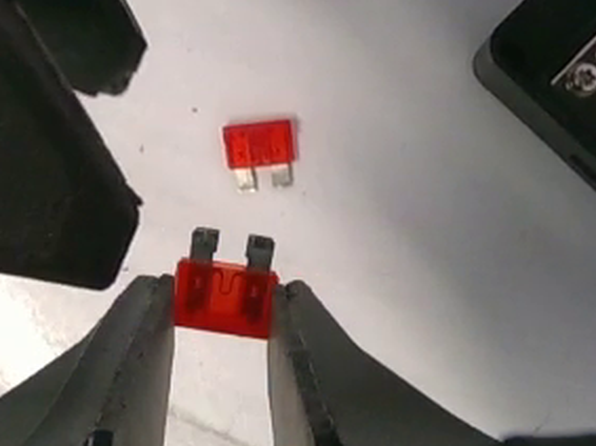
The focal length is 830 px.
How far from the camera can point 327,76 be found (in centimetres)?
22.8

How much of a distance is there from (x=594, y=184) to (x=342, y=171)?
65 mm

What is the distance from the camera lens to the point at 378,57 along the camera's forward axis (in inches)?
8.94

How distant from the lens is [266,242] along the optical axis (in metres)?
0.150

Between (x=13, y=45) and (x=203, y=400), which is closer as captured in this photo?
(x=13, y=45)

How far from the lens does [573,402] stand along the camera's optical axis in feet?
0.747

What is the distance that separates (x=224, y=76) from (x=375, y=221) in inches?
2.29

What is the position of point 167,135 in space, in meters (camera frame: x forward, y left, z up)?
(0.232, 0.037, 0.025)

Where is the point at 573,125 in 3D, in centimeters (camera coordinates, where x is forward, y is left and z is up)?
(19.8, -6.4, 2.3)

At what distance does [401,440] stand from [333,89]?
0.526 feet

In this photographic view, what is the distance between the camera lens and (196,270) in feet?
0.479

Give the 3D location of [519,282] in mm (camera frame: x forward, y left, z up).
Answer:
(227, -59, -16)

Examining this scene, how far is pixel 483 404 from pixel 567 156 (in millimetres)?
70

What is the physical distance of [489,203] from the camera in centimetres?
22.7

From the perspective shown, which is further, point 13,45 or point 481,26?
point 481,26

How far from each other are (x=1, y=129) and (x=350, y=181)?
0.493 feet

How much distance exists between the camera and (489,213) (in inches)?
8.93

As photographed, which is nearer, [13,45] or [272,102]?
[13,45]

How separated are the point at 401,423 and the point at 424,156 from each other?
15.1cm

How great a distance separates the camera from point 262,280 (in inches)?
5.80

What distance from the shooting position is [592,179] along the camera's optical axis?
0.212 metres
